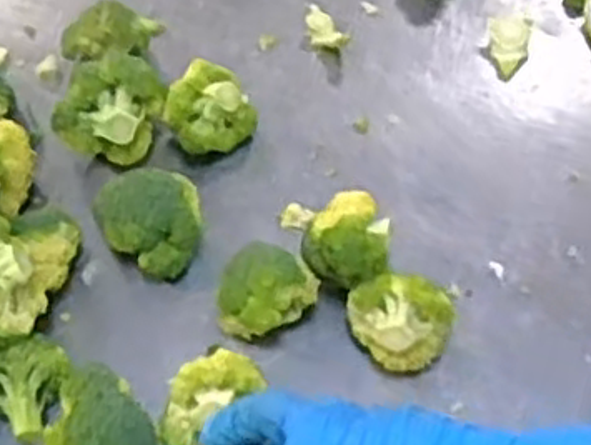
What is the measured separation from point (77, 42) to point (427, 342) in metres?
0.28

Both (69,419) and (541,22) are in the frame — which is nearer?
(69,419)

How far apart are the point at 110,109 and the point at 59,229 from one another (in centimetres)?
7.4

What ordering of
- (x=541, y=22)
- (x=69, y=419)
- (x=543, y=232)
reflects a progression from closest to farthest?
(x=69, y=419), (x=543, y=232), (x=541, y=22)

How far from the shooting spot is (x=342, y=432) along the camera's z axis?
42.9 cm

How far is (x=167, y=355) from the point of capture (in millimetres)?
548

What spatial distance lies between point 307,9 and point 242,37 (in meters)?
0.04

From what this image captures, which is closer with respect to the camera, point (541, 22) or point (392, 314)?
point (392, 314)

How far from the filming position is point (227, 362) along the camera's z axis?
1.642 feet

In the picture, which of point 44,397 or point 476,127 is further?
point 476,127

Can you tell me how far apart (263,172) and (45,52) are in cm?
16.9

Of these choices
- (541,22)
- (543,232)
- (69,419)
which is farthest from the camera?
(541,22)

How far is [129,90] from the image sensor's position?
1.932ft

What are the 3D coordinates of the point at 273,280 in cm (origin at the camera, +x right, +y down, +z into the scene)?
(-1.1, 2.9, 51.7)

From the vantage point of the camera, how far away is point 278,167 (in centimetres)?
60.6

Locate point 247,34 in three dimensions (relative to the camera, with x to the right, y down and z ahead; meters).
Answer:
(-0.030, -0.115, 0.661)

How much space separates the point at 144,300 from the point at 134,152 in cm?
8.9

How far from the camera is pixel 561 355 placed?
1.764 ft

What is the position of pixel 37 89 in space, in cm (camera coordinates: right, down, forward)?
(-15.7, -8.1, 64.8)

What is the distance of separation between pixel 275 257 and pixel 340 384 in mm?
75

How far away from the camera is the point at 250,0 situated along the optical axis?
2.219 feet

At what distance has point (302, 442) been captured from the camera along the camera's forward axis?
0.42 metres

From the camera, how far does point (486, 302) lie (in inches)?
21.78
